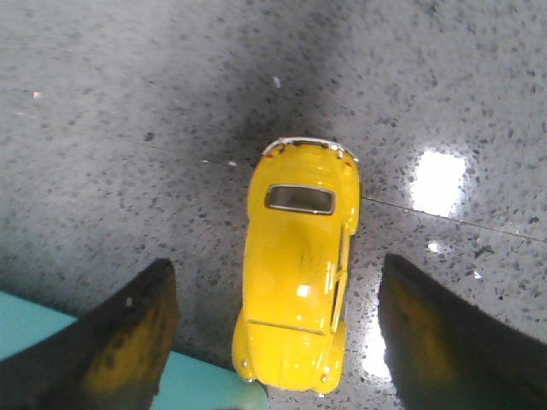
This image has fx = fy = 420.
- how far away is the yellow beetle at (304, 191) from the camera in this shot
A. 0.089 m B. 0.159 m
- B.
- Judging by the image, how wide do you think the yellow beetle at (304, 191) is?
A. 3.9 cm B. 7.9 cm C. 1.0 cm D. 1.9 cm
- A.
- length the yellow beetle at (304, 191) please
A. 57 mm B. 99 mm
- B.
